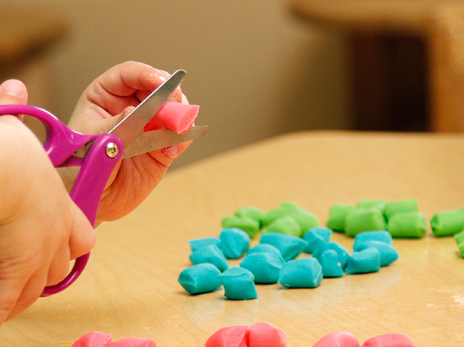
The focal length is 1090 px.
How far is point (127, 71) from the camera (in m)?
0.61
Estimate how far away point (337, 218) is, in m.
0.71
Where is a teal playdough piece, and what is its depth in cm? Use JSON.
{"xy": [285, 244], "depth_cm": 64.8}
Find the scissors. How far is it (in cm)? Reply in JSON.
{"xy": [98, 151], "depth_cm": 51.3}
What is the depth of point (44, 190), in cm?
45.1
